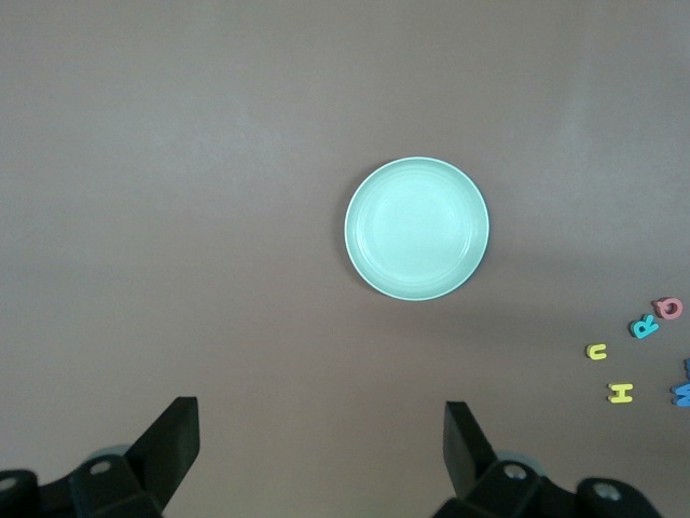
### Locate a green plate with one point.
(x=417, y=229)

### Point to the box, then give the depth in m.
No box in view.

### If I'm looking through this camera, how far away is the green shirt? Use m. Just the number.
Not in view.

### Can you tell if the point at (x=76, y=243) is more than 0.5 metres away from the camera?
Yes.

